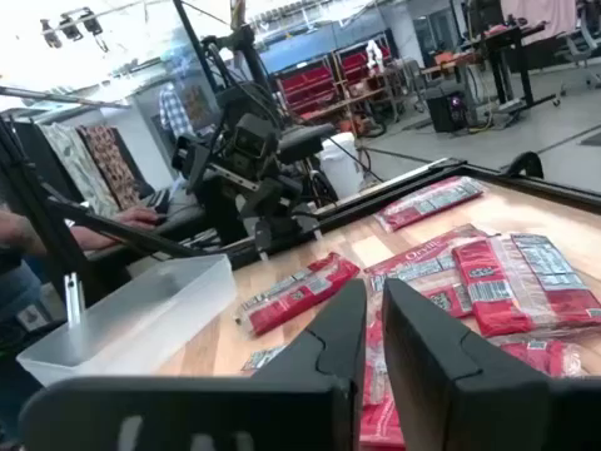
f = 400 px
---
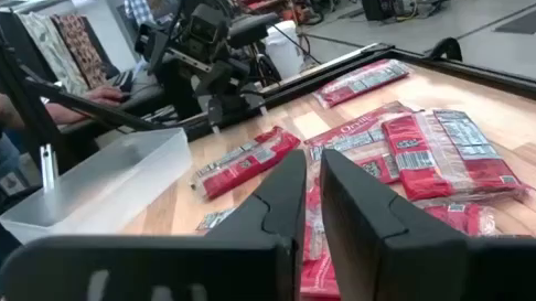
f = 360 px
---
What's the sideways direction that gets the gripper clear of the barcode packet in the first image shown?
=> left
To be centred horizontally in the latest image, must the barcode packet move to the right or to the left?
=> left
